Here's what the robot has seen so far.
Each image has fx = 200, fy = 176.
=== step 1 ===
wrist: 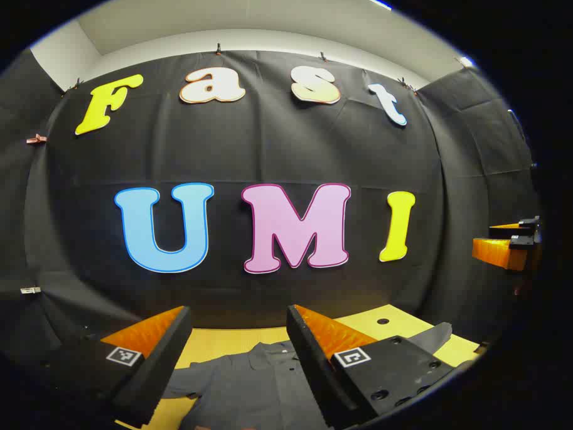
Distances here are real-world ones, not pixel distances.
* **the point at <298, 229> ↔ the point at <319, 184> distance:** 17.6 cm
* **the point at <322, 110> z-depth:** 64.8 cm
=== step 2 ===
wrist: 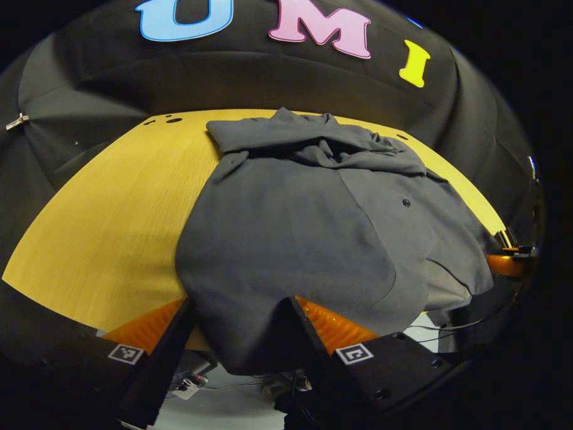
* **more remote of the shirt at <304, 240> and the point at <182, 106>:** the point at <182, 106>
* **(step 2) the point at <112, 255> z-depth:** 14.0 cm
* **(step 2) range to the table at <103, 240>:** 15.0 cm
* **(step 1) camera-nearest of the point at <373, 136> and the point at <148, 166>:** the point at <148, 166>
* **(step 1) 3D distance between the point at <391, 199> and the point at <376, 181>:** 11.0 cm
